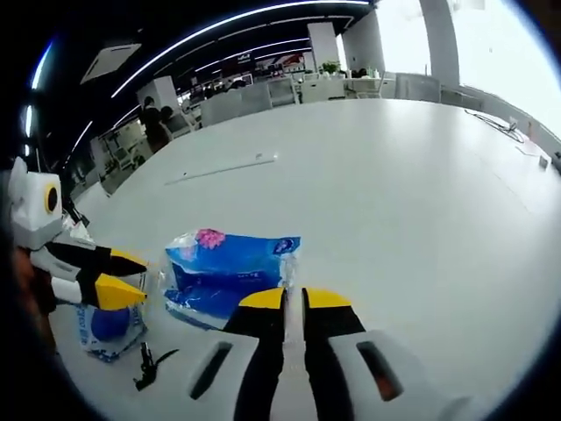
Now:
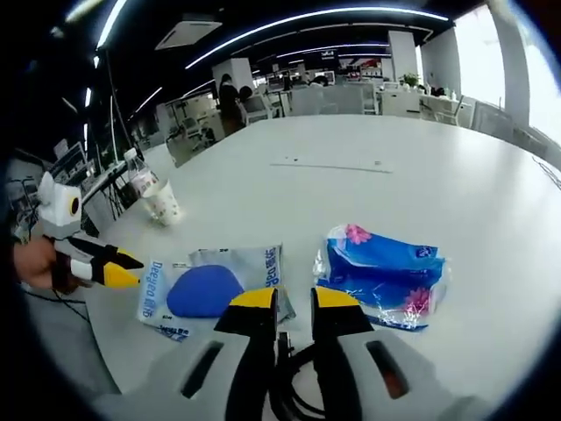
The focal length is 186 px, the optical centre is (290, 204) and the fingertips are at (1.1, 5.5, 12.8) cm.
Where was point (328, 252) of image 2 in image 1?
[171, 262]
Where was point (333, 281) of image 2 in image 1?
[184, 291]
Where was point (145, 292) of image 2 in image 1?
[79, 324]
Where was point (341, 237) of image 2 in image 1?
[189, 244]
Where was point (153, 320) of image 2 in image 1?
[88, 346]
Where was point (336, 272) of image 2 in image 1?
[184, 282]
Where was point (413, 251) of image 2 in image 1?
[271, 246]
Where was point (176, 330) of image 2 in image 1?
[100, 351]
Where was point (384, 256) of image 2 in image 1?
[233, 258]
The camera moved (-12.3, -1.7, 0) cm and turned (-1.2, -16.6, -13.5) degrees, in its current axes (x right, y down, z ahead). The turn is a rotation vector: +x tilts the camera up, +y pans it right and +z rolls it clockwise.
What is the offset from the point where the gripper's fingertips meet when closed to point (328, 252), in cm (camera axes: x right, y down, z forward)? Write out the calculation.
In image 1: (171, 262)
Lens distortion: too large to triangulate
Depth by eye ≈ 18.6 cm
Right of the camera ≈ 4.0 cm
Down from the camera ≈ 5.0 cm
Offset = (right, down, depth) - fingertips = (4.0, 5.0, 18.6) - (1.1, 5.5, 12.8) = (2.9, -0.5, 5.8) cm
Between the fingers? no
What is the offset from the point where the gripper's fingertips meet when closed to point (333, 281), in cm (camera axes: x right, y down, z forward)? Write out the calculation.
In image 1: (184, 291)
Lens distortion: too large to triangulate
Depth by eye ≈ 17.5 cm
Right of the camera ≈ 4.5 cm
Down from the camera ≈ 7.9 cm
Offset = (right, down, depth) - fingertips = (4.5, 7.9, 17.5) - (1.1, 5.5, 12.8) = (3.4, 2.4, 4.7) cm
Between the fingers? no
